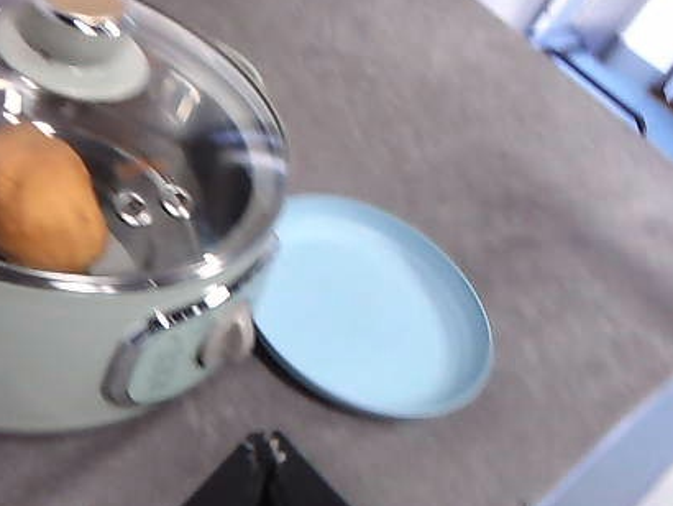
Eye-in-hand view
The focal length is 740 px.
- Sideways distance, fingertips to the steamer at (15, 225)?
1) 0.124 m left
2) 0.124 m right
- 1
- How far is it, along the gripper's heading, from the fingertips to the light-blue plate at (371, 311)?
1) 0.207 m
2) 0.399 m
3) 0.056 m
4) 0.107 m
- 2
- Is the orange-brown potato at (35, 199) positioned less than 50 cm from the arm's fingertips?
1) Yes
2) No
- 1
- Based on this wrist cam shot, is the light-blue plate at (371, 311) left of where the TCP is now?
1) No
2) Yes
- 1
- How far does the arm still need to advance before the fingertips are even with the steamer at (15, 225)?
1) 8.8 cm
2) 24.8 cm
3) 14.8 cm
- 2
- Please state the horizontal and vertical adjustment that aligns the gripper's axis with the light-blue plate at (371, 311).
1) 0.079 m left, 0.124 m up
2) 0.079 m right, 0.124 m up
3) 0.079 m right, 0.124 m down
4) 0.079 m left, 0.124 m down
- 3
